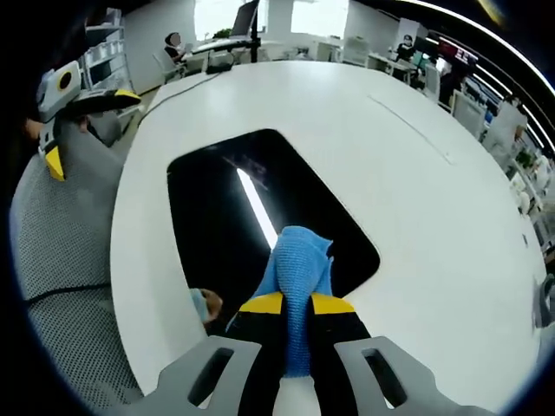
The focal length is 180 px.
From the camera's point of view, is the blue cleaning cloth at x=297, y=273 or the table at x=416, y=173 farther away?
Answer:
The table
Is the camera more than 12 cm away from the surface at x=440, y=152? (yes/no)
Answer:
Yes
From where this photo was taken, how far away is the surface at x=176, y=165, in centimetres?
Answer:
19.1 cm
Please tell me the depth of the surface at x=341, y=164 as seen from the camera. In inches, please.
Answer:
8.4 in
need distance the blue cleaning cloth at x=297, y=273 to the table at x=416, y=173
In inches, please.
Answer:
9.4 in
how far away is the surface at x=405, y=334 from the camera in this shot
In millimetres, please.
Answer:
111 mm
